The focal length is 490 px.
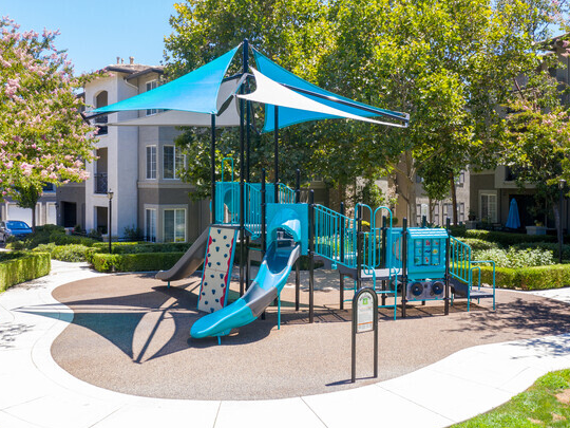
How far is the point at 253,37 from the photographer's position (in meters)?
21.5

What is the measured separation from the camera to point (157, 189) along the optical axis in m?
28.0

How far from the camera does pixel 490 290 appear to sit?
14628 mm

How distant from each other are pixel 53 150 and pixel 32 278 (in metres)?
4.70

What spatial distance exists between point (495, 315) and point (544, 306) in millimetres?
2074

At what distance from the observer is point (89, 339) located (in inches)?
415

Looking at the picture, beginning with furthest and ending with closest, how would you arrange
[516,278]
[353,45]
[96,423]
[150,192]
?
[150,192]
[353,45]
[516,278]
[96,423]

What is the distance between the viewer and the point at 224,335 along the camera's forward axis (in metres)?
10.6

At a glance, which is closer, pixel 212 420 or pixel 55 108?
pixel 212 420

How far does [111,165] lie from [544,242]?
23400mm

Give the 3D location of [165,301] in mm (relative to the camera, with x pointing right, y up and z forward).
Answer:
(-3501, -2565, 14647)

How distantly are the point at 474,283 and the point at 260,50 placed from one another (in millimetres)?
13062

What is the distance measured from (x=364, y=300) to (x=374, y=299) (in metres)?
0.22

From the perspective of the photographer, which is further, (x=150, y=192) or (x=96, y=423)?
(x=150, y=192)

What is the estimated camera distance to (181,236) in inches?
1120

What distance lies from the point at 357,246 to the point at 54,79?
1511cm

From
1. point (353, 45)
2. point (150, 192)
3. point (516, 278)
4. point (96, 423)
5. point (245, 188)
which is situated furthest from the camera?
point (150, 192)

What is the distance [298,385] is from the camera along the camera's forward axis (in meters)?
7.78

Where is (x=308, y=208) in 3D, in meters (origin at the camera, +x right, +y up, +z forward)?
(0.57, 0.13, 11.77)

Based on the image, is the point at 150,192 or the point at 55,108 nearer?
the point at 55,108

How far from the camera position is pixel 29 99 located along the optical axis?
58.7 feet

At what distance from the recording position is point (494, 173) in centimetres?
3083

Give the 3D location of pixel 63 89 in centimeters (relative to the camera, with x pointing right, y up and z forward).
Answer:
(-880, 496, 2002)
